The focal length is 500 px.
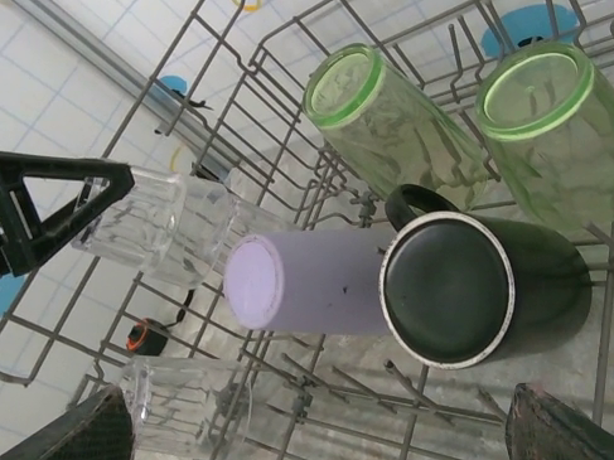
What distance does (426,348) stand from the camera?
0.829ft

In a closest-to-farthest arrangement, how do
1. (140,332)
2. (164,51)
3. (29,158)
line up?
(29,158), (140,332), (164,51)

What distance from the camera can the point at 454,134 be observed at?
0.352 meters

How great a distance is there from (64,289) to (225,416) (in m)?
0.435

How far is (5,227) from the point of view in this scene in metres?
0.263

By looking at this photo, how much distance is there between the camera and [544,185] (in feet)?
0.929

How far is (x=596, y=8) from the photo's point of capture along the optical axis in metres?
0.416

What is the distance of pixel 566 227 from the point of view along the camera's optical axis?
1.008ft

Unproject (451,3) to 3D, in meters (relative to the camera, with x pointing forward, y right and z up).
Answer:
(0.471, 0.139, 0.217)

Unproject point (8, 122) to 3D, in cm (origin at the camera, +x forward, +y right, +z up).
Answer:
(69.5, -42.4, 15.2)

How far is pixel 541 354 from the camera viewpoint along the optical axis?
318mm

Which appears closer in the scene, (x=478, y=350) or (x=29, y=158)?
(x=478, y=350)

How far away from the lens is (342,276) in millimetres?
322

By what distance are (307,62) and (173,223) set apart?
12.54 inches

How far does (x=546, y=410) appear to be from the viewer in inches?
3.11

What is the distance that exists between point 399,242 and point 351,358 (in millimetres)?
190

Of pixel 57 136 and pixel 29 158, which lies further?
pixel 57 136

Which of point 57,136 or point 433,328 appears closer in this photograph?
point 433,328

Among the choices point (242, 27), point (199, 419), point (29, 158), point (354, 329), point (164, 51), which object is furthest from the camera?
point (164, 51)

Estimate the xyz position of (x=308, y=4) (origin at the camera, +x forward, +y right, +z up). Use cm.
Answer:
(54.1, 0.1, 24.8)

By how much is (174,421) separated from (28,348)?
0.425 m

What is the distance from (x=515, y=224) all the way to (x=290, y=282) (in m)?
0.130

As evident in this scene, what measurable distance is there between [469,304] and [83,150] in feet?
2.271
